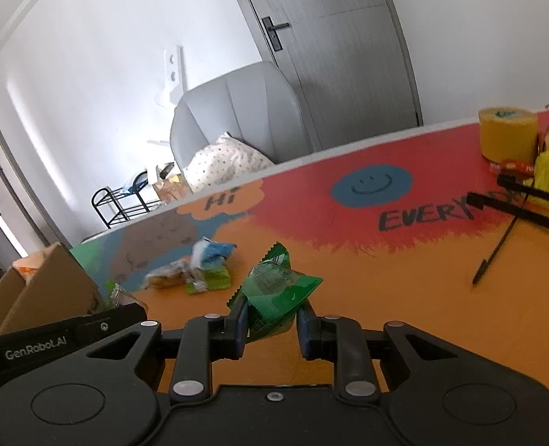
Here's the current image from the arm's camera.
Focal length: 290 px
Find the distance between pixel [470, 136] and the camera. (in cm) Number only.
33.0
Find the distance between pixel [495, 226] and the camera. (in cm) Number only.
19.7
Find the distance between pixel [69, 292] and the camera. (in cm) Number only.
25.2
